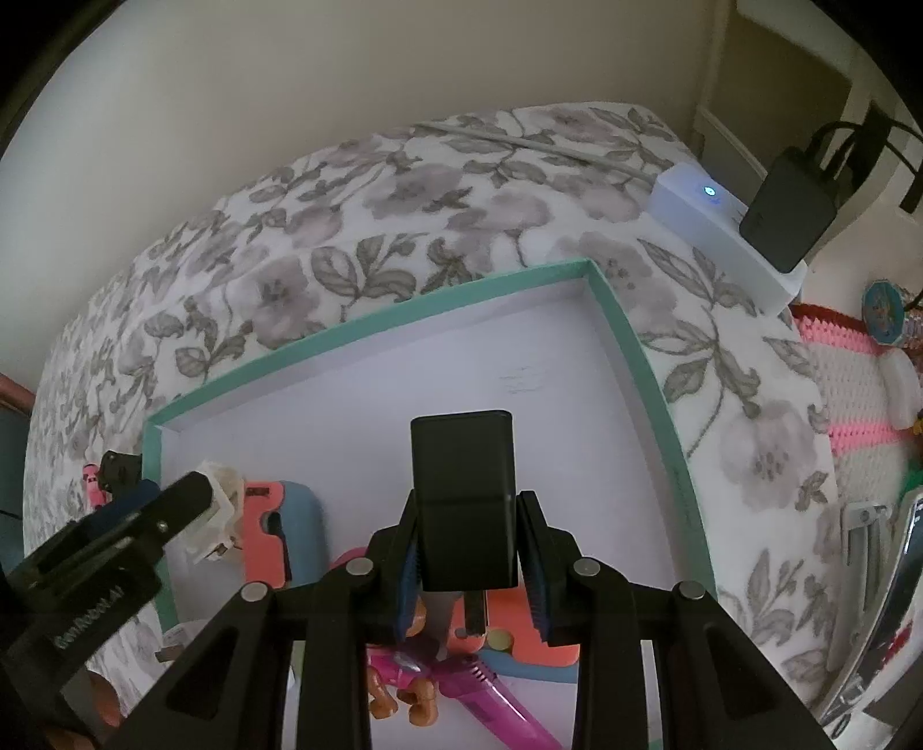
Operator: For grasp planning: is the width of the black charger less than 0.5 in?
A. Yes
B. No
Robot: B
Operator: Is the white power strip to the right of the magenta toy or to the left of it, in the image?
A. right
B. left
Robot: A
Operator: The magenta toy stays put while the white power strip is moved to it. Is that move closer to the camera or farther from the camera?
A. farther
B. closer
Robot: B
